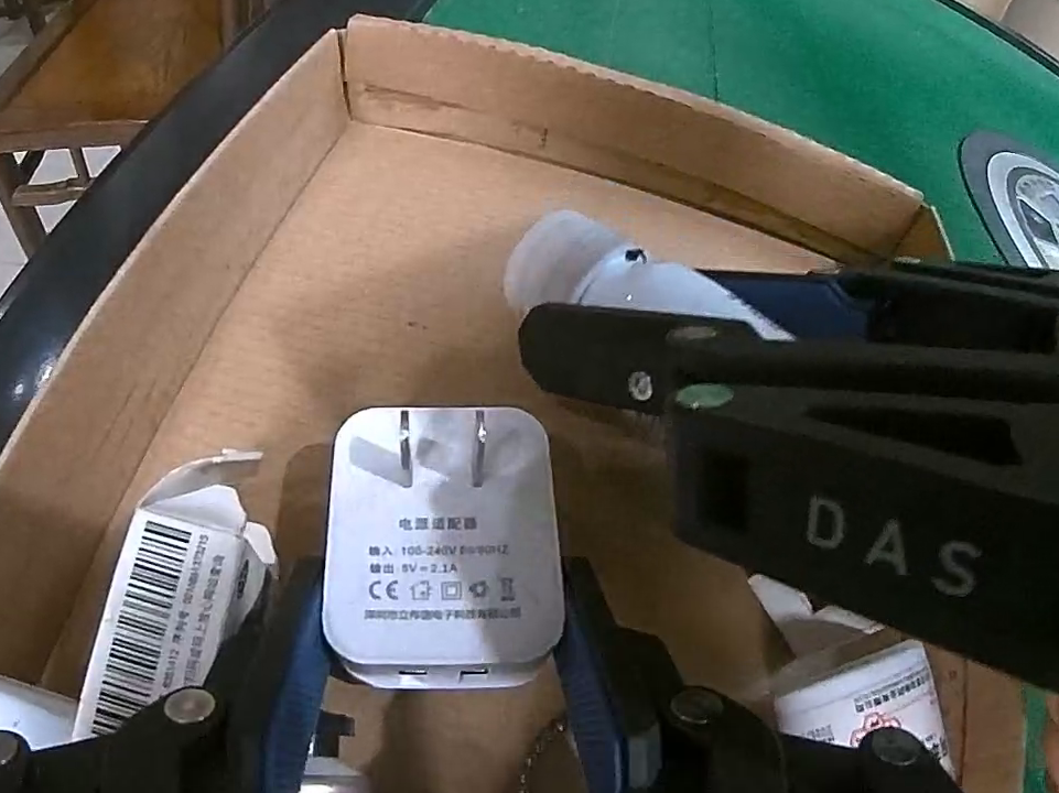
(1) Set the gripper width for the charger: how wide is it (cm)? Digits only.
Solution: 3.8
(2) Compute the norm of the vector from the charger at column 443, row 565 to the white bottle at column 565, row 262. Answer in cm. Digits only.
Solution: 7.2
